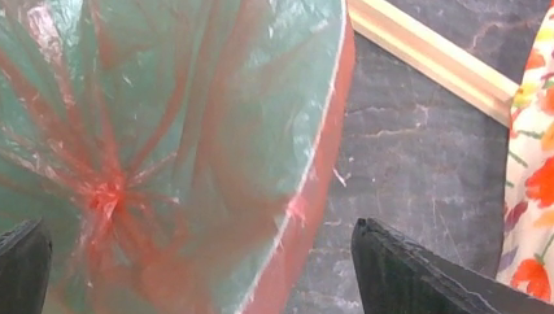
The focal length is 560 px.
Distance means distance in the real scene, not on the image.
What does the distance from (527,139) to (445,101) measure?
0.080 m

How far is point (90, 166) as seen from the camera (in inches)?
13.85

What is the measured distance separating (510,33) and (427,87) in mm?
102

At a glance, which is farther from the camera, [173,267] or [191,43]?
[191,43]

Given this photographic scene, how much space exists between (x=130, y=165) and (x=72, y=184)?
0.132 feet

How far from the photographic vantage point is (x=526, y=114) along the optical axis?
1.499 ft

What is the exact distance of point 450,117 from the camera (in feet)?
1.664

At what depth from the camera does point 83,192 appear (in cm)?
35.5

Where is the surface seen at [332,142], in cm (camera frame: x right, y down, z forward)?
(2.0, -0.5, 20.9)

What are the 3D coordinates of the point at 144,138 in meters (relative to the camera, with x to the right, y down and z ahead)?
(-0.088, -0.012, 0.365)

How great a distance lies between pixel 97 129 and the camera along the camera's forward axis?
34.5 centimetres

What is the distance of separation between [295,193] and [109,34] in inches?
6.92

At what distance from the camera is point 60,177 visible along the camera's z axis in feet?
1.132

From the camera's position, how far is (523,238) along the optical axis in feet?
1.373

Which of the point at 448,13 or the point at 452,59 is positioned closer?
the point at 452,59

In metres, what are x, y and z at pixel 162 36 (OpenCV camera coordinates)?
(-0.062, -0.065, 0.298)

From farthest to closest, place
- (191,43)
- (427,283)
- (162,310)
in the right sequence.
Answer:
(191,43) → (162,310) → (427,283)

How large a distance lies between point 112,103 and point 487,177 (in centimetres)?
32.3

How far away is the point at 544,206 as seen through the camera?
405mm

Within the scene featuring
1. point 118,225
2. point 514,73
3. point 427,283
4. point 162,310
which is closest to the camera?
point 427,283

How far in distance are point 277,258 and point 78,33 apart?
0.199 metres

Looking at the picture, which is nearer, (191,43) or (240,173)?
(240,173)

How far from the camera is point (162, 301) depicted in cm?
20.5
